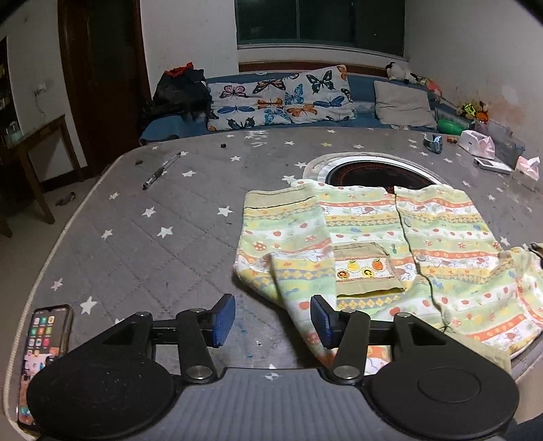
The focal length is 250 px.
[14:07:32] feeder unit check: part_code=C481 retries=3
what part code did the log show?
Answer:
C481
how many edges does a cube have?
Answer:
12 edges
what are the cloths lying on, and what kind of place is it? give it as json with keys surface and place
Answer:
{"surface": "grey table with a star print", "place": "room in a home"}
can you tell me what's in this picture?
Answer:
a black gripper reaches over a grey star-patterned table with crumpled patterned cloth on it, with a couch and a window in the background.
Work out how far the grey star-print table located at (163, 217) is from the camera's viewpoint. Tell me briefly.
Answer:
It's roughly 356 millimetres from the lens.
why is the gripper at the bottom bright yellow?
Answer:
it's not yellow, the gripper is black.
